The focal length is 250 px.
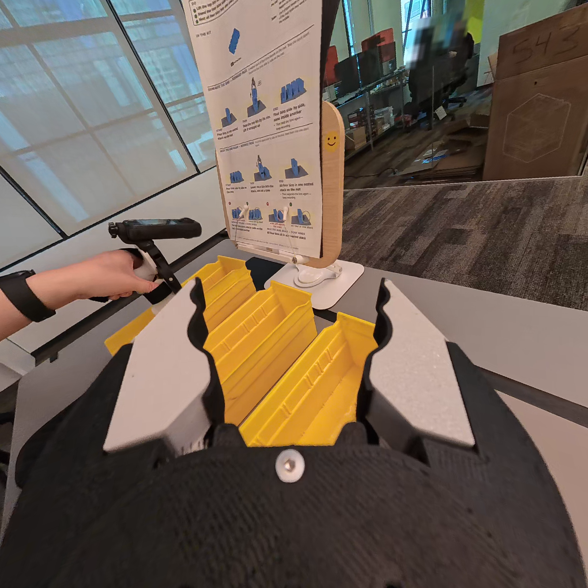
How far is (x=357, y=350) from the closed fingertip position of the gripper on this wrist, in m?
0.256

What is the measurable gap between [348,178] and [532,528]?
388.6 centimetres

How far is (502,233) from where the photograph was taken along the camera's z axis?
1588 mm

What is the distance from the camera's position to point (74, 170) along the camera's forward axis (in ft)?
7.551

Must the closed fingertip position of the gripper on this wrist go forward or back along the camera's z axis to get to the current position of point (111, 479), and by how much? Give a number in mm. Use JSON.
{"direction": "back", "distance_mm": 102}

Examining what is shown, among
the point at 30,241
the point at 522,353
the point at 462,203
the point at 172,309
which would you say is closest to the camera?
the point at 172,309

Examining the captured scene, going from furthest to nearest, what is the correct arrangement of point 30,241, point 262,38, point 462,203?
point 30,241
point 462,203
point 262,38

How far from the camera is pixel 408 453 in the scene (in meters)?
0.063

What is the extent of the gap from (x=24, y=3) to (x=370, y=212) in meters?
3.206

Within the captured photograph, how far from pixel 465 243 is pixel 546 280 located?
50.0 centimetres

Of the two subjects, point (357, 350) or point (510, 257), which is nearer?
point (357, 350)

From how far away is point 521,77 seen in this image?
1.670 m

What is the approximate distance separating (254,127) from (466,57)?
231.84 inches

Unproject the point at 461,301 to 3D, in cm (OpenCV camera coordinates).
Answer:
(28.8, 1.3, 42.6)

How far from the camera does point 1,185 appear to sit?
2.023 metres

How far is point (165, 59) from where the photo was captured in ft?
8.418

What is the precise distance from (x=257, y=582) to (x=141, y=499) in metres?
0.025

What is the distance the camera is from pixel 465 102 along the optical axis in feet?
14.368

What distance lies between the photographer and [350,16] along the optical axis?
409.0 cm

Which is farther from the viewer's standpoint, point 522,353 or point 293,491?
point 522,353

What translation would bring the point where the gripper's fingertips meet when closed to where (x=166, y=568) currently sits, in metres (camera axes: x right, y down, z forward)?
(-0.018, 0.056, -0.115)

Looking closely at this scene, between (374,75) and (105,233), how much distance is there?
4.419 m

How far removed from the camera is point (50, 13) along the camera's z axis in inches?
78.12

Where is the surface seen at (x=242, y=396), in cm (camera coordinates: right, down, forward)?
(-7.7, 15.1, 36.4)

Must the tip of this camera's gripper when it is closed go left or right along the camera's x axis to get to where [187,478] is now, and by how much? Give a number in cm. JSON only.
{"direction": "left", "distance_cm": 1.9}

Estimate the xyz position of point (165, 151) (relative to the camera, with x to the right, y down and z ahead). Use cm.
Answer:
(-144.0, -159.4, 275.9)

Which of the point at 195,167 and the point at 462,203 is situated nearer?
the point at 462,203
